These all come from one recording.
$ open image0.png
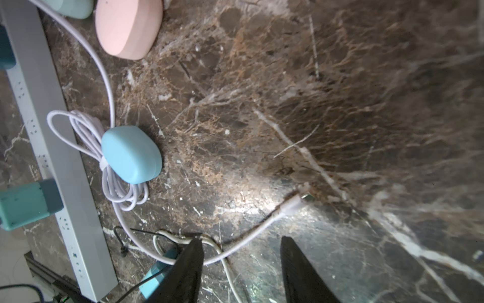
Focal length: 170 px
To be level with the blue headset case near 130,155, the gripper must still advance 7 centimeters.
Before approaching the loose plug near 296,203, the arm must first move 4 centimeters right and 1 centimeter up.
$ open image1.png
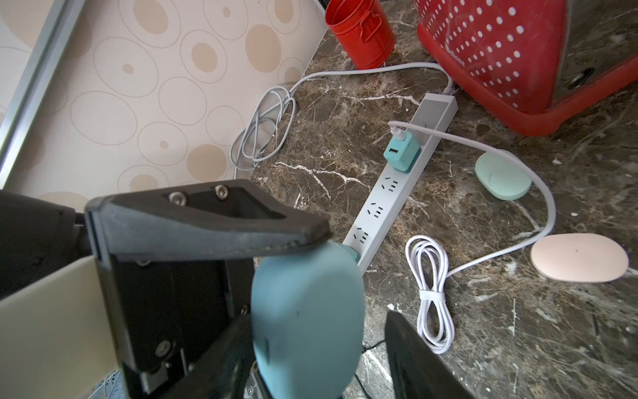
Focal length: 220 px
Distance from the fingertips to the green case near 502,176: 28 centimeters.
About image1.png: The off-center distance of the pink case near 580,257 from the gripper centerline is 24 centimeters right.
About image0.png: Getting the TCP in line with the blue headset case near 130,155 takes 10 centimeters left and 2 centimeters up.
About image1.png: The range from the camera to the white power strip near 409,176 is 32 centimeters.
